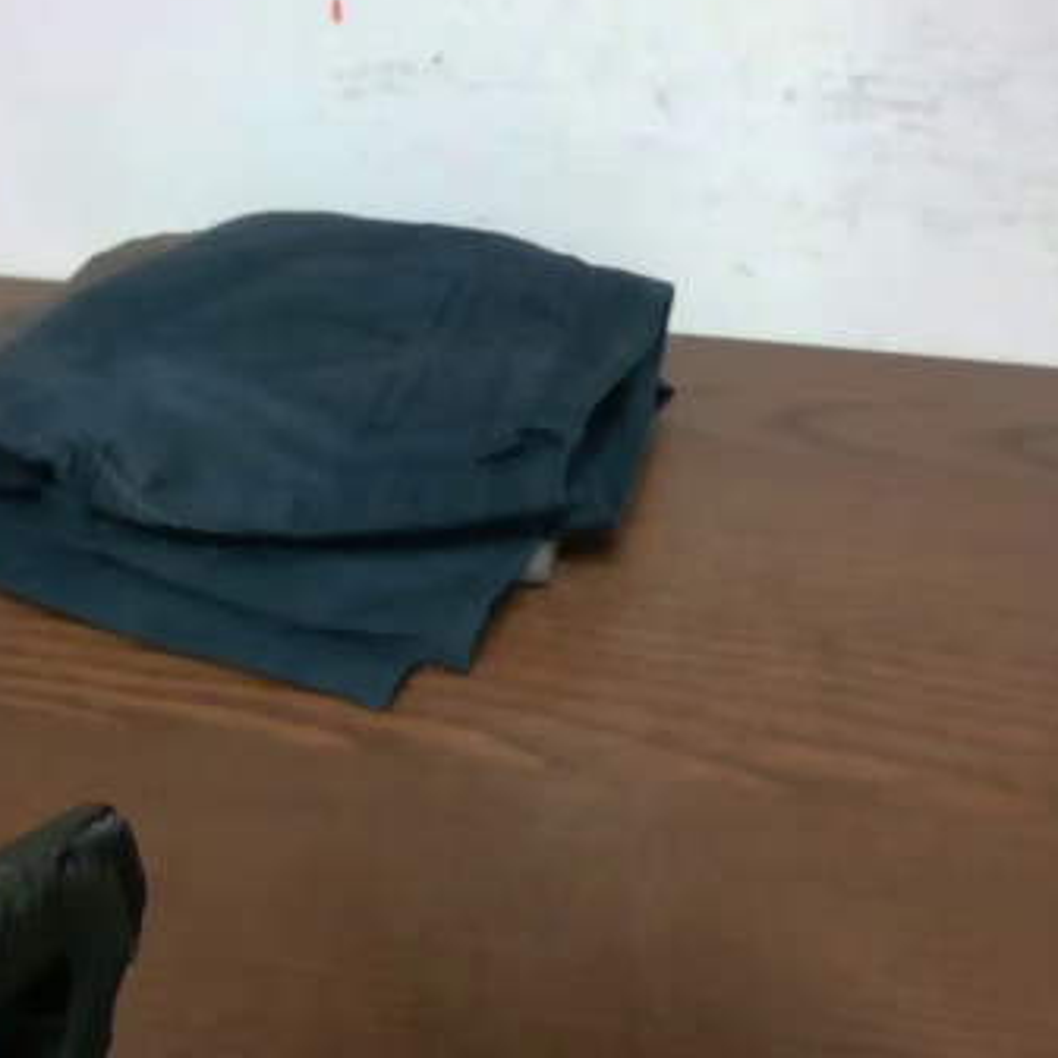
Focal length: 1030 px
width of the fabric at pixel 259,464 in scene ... 25.3 centimetres.
